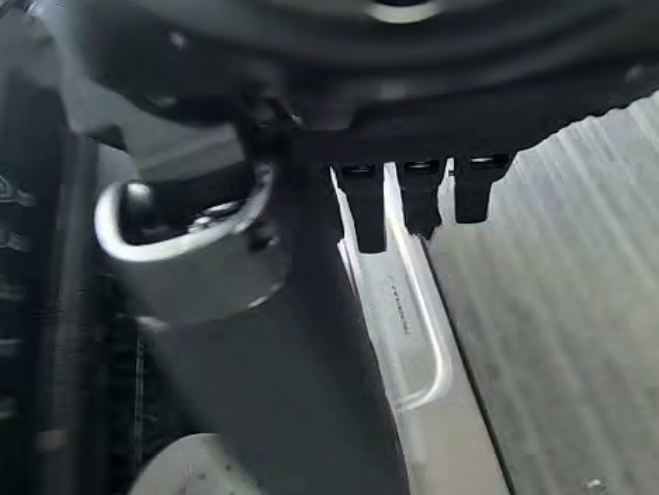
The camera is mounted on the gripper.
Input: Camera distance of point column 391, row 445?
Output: Around 0.098m.
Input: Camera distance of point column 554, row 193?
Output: Around 0.663m.
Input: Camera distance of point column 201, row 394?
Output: Around 0.077m.
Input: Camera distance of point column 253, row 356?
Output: Around 0.073m.
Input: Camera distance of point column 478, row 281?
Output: Around 0.680m.
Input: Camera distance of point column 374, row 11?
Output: Around 0.047m.
